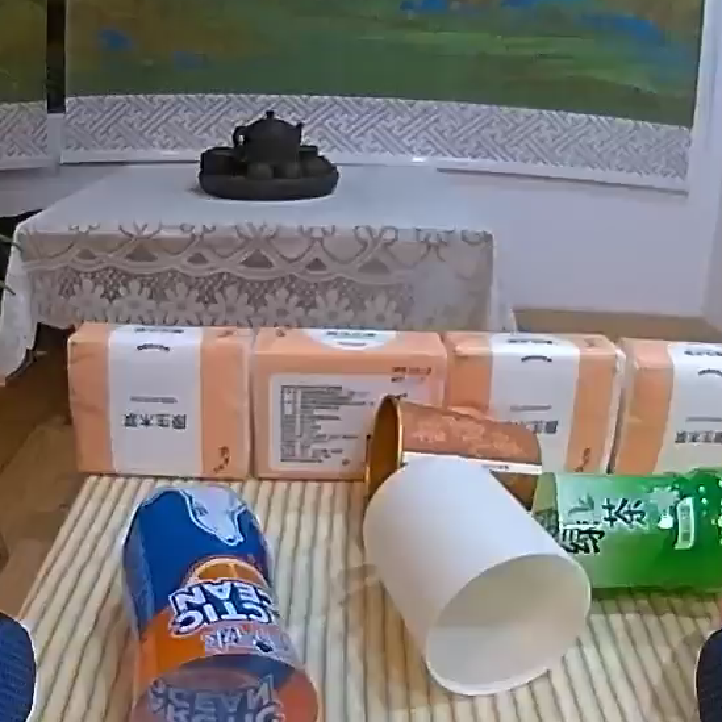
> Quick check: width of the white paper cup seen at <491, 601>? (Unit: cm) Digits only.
6.8
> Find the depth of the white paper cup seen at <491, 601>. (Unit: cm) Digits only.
32.4
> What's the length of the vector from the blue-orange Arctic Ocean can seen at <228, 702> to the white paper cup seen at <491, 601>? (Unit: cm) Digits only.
11.9
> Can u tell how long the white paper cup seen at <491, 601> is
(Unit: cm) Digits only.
11.3
